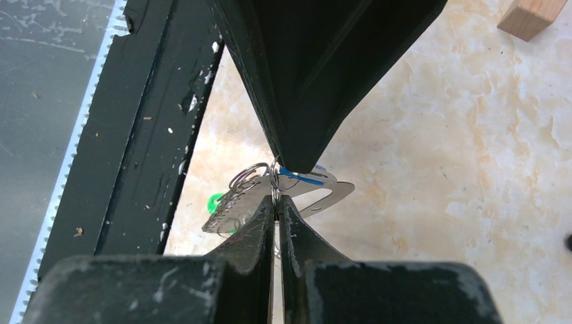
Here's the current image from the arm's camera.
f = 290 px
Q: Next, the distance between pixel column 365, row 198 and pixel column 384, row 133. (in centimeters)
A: 6.1 centimeters
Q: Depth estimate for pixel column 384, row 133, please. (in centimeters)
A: 26.5 centimeters
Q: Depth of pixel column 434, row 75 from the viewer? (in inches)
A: 10.4 inches
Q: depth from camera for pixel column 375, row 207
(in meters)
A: 0.259 meters
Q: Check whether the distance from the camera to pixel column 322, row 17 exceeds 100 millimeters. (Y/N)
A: N
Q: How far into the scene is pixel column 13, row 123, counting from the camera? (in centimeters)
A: 31.1 centimeters
